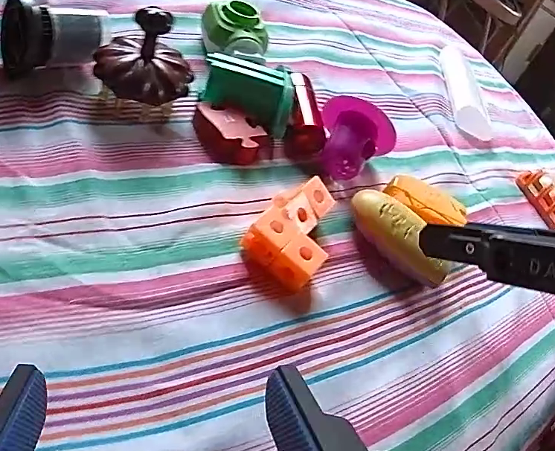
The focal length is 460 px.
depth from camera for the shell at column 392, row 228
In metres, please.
0.265 metres
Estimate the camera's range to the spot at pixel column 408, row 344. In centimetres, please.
24.5 centimetres
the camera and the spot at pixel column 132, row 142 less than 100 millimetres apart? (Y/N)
N
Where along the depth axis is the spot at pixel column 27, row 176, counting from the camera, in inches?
8.3 inches
